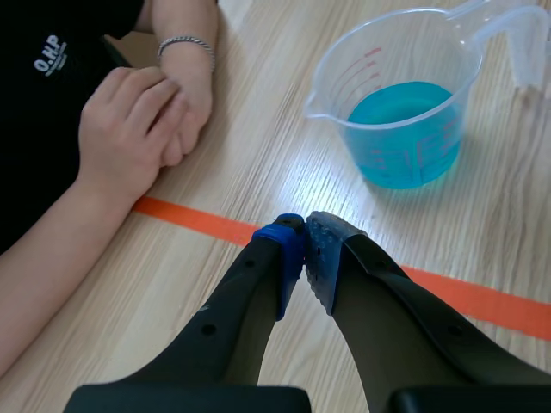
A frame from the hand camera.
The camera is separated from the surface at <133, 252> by thirteen inches.
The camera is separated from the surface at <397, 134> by seven inches.
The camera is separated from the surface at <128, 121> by twelve inches.
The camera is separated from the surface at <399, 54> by nine inches.
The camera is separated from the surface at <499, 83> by ten inches.
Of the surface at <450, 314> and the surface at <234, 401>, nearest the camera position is the surface at <234, 401>.
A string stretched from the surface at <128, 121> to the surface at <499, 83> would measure twelve inches.
